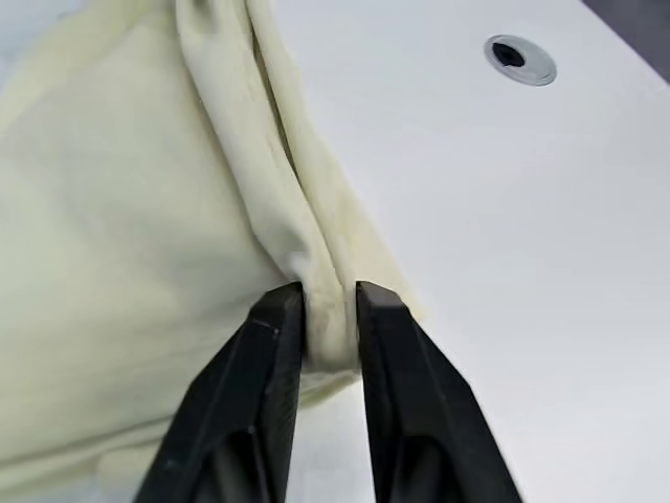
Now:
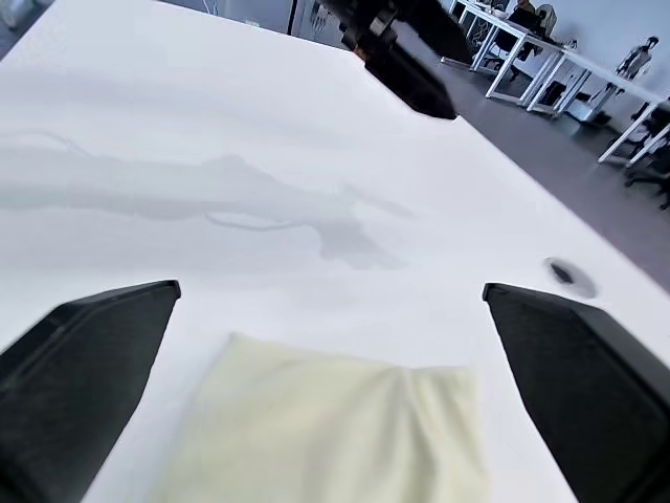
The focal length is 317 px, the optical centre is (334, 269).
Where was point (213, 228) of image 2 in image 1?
out of view
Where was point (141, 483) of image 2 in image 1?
out of view
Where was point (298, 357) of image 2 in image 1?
[19, 182]
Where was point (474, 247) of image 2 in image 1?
[376, 33]
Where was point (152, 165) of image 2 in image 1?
out of view
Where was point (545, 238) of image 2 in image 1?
[497, 19]
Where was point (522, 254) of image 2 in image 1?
[452, 38]
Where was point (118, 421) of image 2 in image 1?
on the gripper
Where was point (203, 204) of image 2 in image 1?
out of view
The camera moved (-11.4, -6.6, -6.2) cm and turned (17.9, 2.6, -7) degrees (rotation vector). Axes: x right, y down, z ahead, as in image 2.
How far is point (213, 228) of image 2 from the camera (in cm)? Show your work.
Match in image 1: out of view, so can't triangulate
Estimated depth ~ 25.3 cm
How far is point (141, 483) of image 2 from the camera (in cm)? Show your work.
Match in image 1: out of view, so can't triangulate
Estimated depth ~ 13.5 cm
